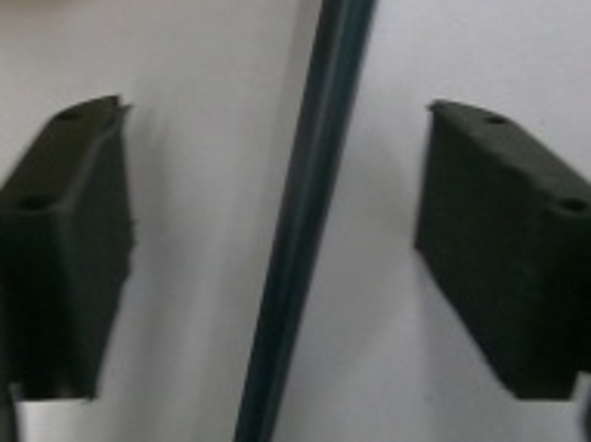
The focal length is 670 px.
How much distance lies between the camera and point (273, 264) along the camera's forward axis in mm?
105

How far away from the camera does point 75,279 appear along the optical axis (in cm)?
7.2

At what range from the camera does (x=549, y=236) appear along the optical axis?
0.073 m

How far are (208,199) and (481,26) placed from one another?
52 mm

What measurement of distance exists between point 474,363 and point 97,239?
2.49 inches

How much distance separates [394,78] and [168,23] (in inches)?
1.49

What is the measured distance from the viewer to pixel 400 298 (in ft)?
0.357

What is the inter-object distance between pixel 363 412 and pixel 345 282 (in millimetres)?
21

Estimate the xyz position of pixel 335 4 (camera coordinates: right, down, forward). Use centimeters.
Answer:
(0.6, -3.4, 10.5)

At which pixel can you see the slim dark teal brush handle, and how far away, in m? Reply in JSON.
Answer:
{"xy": [310, 208], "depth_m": 0.106}

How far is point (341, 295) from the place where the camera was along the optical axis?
10.8 centimetres

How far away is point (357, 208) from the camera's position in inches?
4.29

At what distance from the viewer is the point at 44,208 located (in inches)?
2.81

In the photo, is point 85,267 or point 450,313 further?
point 450,313

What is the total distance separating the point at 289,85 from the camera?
4.29 inches

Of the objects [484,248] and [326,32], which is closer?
[484,248]

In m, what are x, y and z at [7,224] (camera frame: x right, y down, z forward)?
(-0.031, 0.000, 0.070)

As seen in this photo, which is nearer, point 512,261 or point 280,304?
point 512,261
